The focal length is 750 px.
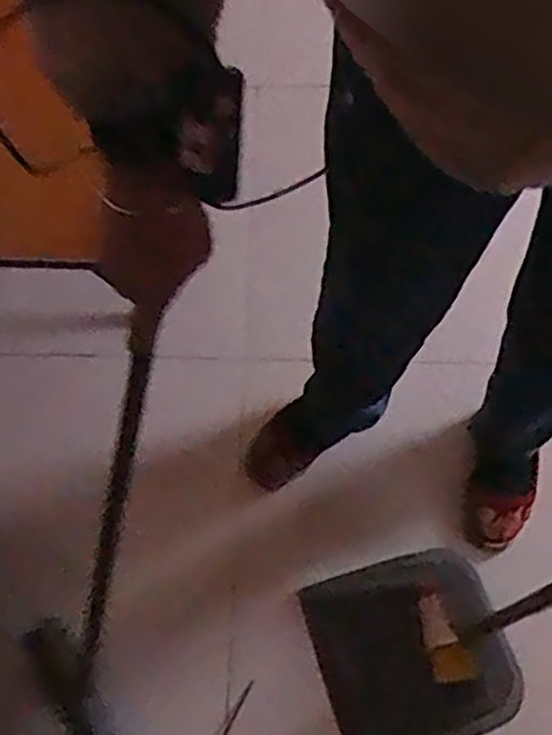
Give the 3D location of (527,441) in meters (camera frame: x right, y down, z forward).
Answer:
(0.341, 0.099, 1.057)

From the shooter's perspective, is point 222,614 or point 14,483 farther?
point 14,483

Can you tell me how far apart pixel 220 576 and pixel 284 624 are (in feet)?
0.36

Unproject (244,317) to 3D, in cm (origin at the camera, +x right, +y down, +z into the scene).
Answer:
(-5.4, -8.6, 125.8)

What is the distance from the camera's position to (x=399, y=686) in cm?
99.6

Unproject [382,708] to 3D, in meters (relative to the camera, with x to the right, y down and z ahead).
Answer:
(0.132, 0.426, 0.990)

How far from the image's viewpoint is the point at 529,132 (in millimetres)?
462

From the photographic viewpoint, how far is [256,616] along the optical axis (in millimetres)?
1070

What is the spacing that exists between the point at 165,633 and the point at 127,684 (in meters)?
0.08

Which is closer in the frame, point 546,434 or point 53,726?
point 53,726

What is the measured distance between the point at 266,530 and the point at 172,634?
0.633ft

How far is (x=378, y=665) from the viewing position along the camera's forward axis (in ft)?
3.32

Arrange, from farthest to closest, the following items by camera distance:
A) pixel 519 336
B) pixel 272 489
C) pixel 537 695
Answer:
1. pixel 272 489
2. pixel 537 695
3. pixel 519 336

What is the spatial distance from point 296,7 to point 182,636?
2.659ft

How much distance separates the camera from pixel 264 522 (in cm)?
111.7

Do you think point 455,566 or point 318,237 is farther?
point 318,237

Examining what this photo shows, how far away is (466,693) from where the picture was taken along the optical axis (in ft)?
3.21

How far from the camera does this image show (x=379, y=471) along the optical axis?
45.45 inches

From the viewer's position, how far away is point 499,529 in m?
1.10

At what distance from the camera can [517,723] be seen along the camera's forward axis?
0.96m

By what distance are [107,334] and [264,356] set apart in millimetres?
268

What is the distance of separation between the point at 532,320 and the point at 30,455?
0.78 meters

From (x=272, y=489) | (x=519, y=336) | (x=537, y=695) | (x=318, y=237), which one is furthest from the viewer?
(x=318, y=237)
